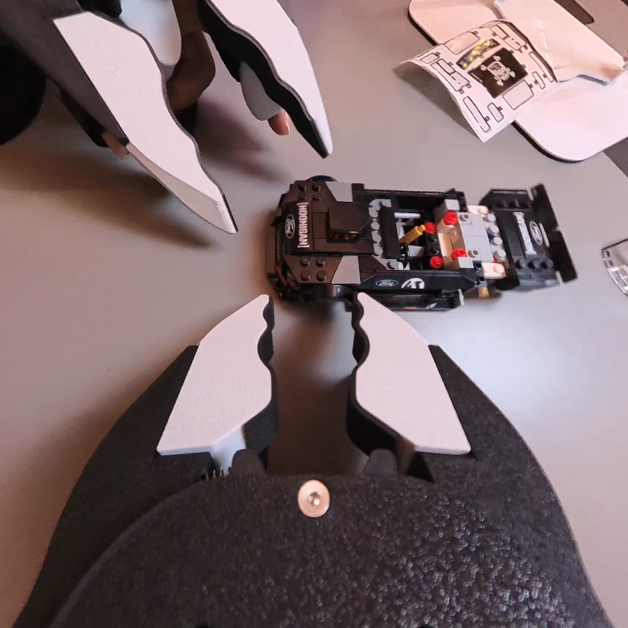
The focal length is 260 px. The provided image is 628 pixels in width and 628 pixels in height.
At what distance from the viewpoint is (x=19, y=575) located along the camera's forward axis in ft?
0.359

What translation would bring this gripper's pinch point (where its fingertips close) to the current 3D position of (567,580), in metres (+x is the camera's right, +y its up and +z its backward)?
(0.042, -0.052, 0.101)

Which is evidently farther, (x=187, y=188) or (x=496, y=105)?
(x=496, y=105)

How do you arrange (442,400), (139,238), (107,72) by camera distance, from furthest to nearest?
1. (139,238)
2. (107,72)
3. (442,400)

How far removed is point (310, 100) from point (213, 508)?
0.171m

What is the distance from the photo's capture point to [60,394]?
0.132 m

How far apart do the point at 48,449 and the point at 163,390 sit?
0.339 ft

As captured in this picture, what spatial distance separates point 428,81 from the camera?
22.9 centimetres

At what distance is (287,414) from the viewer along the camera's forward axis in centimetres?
13.8

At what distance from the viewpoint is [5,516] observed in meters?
0.115

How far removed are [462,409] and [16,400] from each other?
19.5 centimetres

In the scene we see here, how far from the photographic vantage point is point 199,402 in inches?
2.86

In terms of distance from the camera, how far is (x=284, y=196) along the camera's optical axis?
0.161 metres

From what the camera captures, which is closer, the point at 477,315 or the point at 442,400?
the point at 442,400

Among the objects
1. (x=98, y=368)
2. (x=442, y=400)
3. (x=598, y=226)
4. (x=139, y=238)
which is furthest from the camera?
(x=598, y=226)

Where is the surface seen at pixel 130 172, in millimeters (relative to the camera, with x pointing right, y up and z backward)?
(-121, 94, -174)

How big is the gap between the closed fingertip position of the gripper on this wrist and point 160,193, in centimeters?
12.5

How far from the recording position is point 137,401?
73mm

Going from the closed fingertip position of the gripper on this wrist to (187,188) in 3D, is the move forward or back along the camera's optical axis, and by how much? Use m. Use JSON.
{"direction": "back", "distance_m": 0.019}

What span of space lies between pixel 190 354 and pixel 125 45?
12.5 centimetres

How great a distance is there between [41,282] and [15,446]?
0.085m

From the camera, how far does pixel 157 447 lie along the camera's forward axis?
0.062 m

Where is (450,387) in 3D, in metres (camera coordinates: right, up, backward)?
(0.040, -0.022, -0.077)

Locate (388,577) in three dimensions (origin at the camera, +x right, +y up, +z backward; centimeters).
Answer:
(1.1, -4.0, -4.1)

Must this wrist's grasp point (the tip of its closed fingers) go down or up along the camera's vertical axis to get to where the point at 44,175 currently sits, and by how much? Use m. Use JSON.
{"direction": "up", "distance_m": 0.080}

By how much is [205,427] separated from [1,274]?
0.175 metres

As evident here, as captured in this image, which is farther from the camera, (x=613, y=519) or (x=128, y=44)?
(x=613, y=519)
